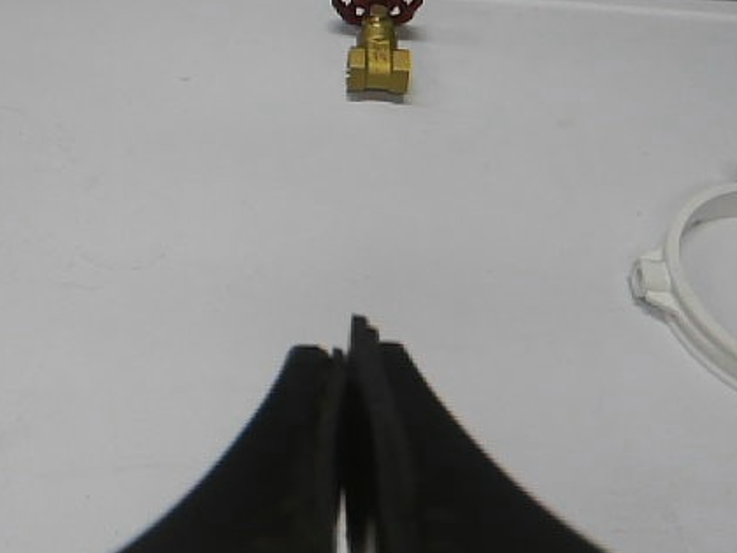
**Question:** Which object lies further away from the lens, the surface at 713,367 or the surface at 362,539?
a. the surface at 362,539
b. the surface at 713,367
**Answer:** b

